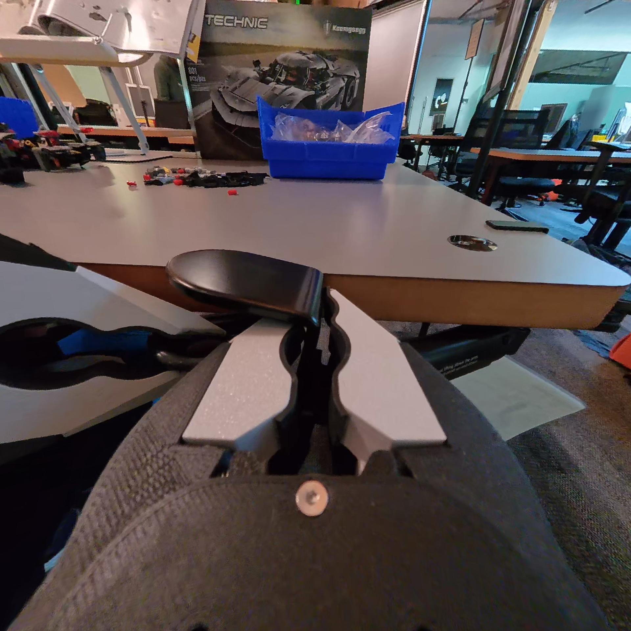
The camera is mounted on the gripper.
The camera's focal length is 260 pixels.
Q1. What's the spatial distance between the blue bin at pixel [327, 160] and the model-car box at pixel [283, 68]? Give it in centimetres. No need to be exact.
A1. They're about 33 cm apart.

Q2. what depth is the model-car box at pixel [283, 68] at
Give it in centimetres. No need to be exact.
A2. Roughly 56 cm from the viewpoint.

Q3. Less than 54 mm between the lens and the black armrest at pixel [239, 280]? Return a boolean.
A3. false

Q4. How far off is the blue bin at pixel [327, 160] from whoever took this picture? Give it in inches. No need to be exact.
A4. Roughly 16 in from the viewpoint.

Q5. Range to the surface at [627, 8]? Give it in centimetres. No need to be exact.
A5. 430 cm.

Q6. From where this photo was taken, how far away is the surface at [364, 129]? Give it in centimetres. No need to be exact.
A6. Its depth is about 47 cm.

